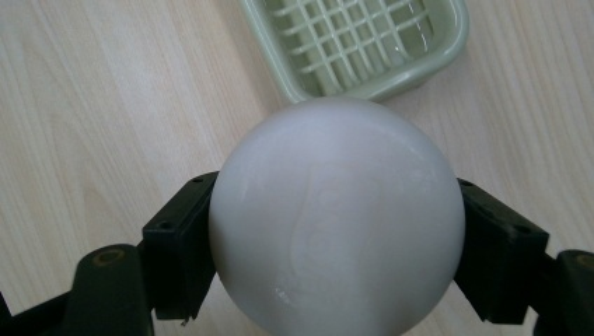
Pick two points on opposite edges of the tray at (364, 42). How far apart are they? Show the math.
Actual span ≈ 8.1 cm
Opposite edges: (265, 51), (460, 51)
Span in the image = 460 − 265 = 195 px
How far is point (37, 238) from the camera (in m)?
0.17
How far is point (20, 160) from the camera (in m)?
0.17
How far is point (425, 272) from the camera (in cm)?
6.9
